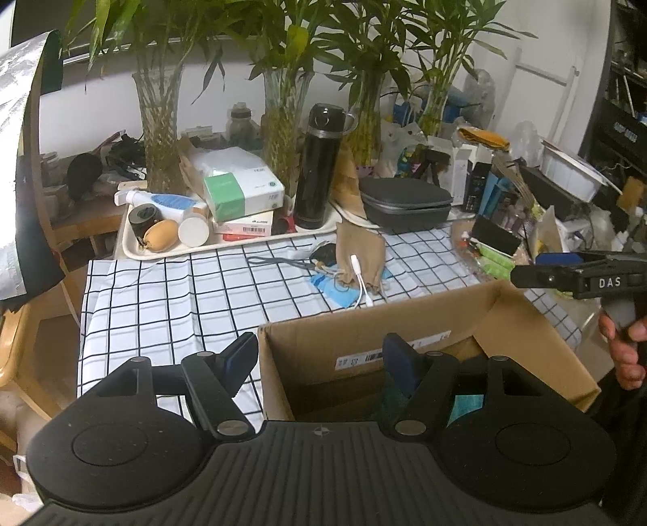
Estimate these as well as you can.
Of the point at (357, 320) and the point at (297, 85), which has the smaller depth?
Of the point at (357, 320) and the point at (297, 85), the one in front from the camera's view is the point at (357, 320).
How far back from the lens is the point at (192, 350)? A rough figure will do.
The point at (192, 350) lies at roughly 346 millimetres from the camera.
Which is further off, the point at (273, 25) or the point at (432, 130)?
In terms of distance to the camera, between the point at (273, 25) and the point at (432, 130) the larger belongs to the point at (432, 130).
